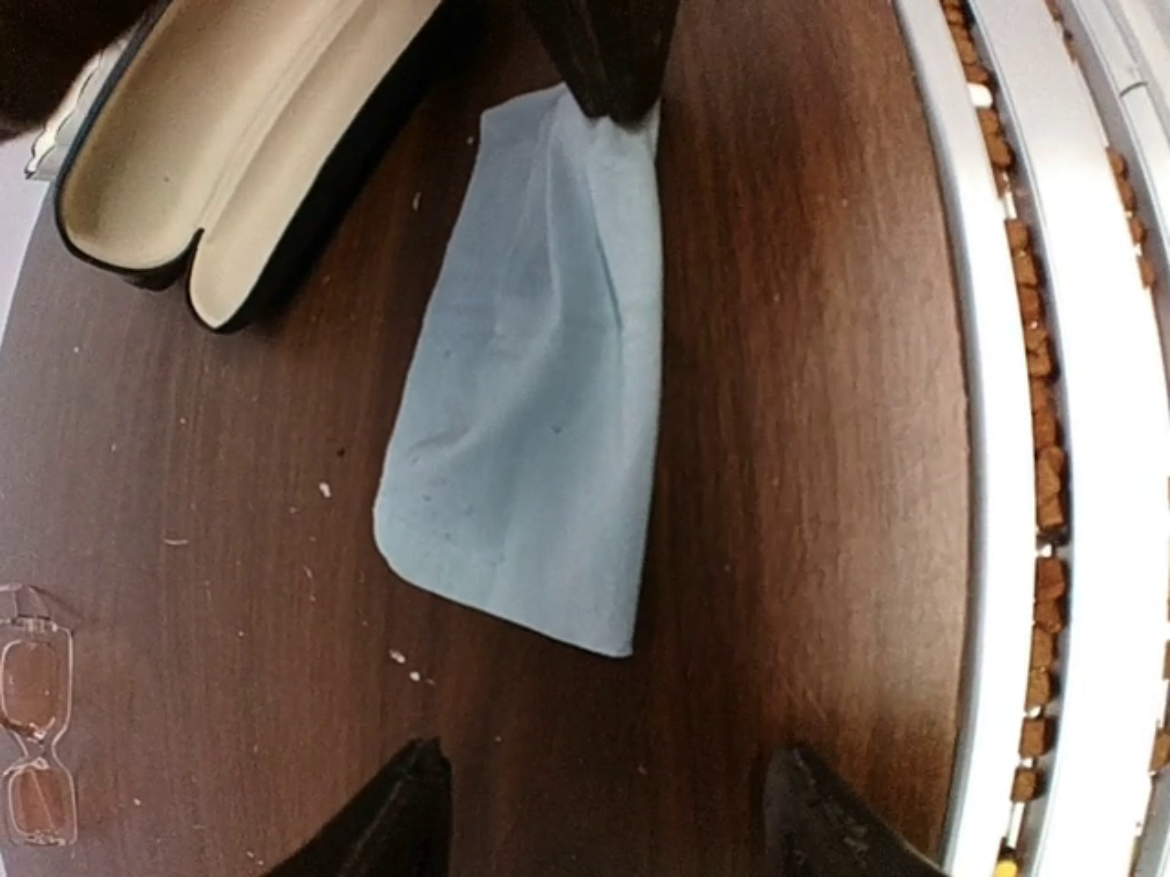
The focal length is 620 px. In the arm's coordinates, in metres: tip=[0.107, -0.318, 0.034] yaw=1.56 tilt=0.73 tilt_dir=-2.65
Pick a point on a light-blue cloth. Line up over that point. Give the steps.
Light-blue cloth: pixel (518, 479)
Spot straight below the gripper: (654, 743)
Error right in the picture: about -0.030 m
Error up in the picture: about 0.056 m
Picture right, in the arm's axes = (cos(yaw), sin(yaw)) = (cos(1.56), sin(1.56)) = (0.011, 1.000)
Picture up, in the arm's axes = (-sin(yaw), cos(yaw)) = (-1.000, 0.011)
Move = error right * picture right + error up * picture up = -0.030 * (0.011, 1.000) + 0.056 * (-1.000, 0.011) = (-0.056, -0.029) m
Goal = tip + move = (0.107, -0.318) + (-0.056, -0.029) = (0.051, -0.347) m
Distance to move = sqrt((-0.056)^2 + (-0.029)^2) = 0.063 m
Already lined up (within 0.02 m)? 0.063 >= 0.02, so no
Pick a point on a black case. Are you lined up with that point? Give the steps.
Black case: pixel (242, 123)
Spot straight below the gripper: (654, 743)
Error right in the picture: about -0.137 m
Error up in the picture: about 0.186 m
Picture right, in the arm's axes = (cos(yaw), sin(yaw)) = (cos(1.56), sin(1.56)) = (0.011, 1.000)
Picture up, in the arm's axes = (-sin(yaw), cos(yaw)) = (-1.000, 0.011)
Move = error right * picture right + error up * picture up = -0.137 * (0.011, 1.000) + 0.186 * (-1.000, 0.011) = (-0.188, -0.135) m
Goal = tip + move = (0.107, -0.318) + (-0.188, -0.135) = (-0.081, -0.453) m
Distance to move = sqrt((-0.188)^2 + (-0.135)^2) = 0.231 m
Lined up (within 0.02 m)? 0.231 >= 0.02, so no
